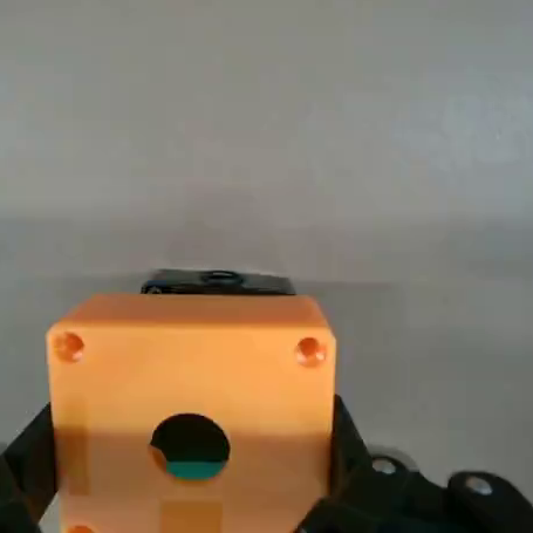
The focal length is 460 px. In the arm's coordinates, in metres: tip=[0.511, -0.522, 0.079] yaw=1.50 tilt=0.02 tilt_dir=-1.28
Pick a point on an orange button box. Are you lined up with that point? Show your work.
Orange button box: at (190, 411)
Going straight down, the gripper lands at: (200, 405)
Gap right in the picture ≈ 0.001 m
Gap up in the picture ≈ 0.015 m
Picture right, in the arm's axes = (cos(yaw), sin(yaw)) = (cos(1.50), sin(1.50)) = (0.071, 0.997)
Picture up, in the arm's axes = (-sin(yaw), cos(yaw)) = (-0.997, 0.071)
Move = gap right × picture right + gap up × picture up = 0.001 × (0.071, 0.997) + 0.015 × (-0.997, 0.071) = (-0.015, 0.002) m
New position = tip + move = (0.511, -0.522) + (-0.015, 0.002) = (0.496, -0.520) m
Length of the move = √((-0.015)² + 0.002²) = 0.015 m
Lined up (within 0.02 m)? 0.015 < 0.02, so yes
